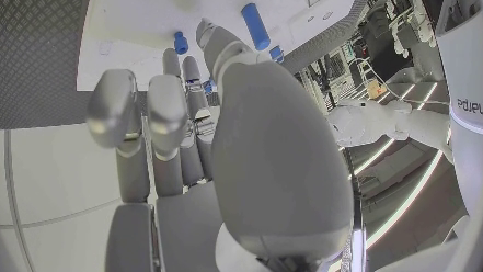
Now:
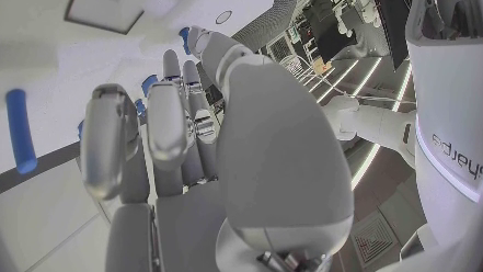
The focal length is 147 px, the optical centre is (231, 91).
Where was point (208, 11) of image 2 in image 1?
[323, 10]
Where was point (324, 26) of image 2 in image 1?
[380, 45]
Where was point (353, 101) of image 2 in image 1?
[407, 104]
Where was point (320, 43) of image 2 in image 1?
[375, 63]
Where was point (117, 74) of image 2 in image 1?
[269, 34]
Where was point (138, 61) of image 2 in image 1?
[281, 31]
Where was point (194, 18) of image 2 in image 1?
[316, 12]
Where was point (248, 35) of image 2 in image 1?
[326, 37]
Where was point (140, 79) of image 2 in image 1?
[271, 46]
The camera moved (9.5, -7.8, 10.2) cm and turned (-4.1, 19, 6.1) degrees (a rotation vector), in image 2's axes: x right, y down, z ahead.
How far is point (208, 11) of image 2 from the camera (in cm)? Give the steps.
In image 1: (323, 10)
Lens distortion: too large to triangulate
Depth by eye ≈ 14.6 cm
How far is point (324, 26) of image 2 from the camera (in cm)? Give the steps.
In image 1: (380, 45)
Lens distortion: too large to triangulate
Depth by eye ≈ 206.6 cm
